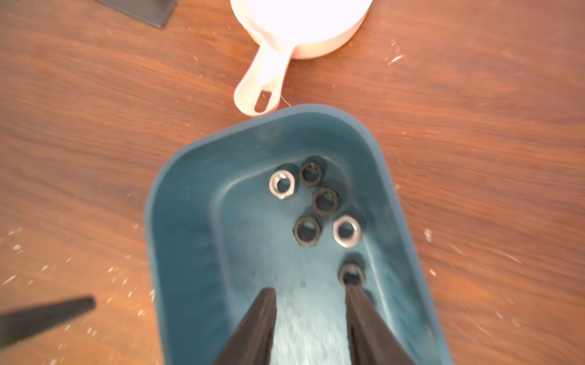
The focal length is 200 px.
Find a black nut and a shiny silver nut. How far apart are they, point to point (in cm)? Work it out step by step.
Black nut: at (321, 192), depth ≈ 18.6 cm
Shiny silver nut: at (281, 175), depth ≈ 19.7 cm
Offset in the image plane ≈ 4.0 cm
Depth offset = 19.7 - 18.6 = 1.1 cm
Straight-line distance = sqrt(offset in the image plane^2 + depth offset^2) = sqrt(4.0^2 + 1.1^2) = 4.1 cm
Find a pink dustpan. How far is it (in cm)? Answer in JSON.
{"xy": [301, 29], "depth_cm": 22.7}
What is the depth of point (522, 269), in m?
0.171
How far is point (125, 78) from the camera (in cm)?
25.1
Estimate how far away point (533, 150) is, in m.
0.185
